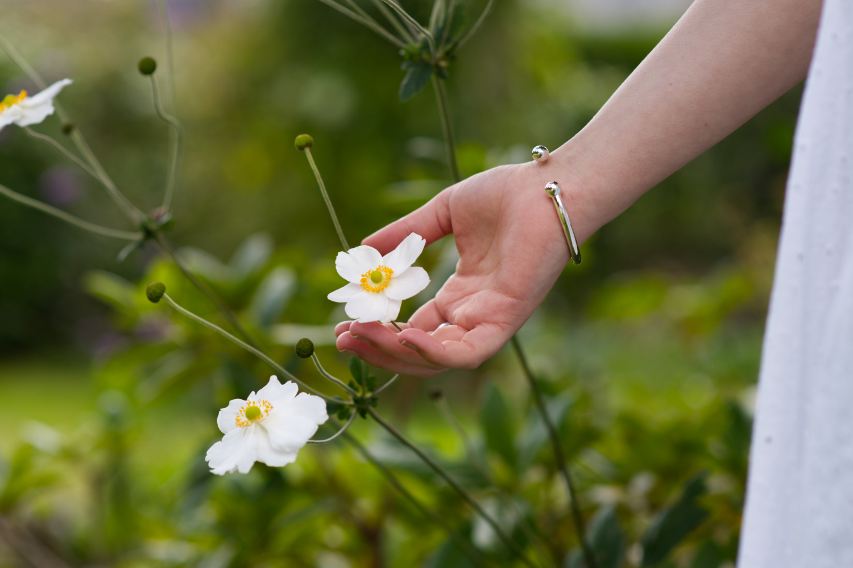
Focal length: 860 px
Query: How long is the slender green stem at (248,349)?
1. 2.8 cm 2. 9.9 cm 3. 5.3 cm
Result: 2
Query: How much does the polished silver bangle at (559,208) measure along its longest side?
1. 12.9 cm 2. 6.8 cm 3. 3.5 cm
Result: 2
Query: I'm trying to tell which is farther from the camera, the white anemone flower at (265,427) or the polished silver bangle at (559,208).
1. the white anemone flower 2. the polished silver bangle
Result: 2
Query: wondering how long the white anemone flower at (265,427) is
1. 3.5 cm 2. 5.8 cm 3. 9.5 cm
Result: 2
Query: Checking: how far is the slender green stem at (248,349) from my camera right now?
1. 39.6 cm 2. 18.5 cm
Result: 1
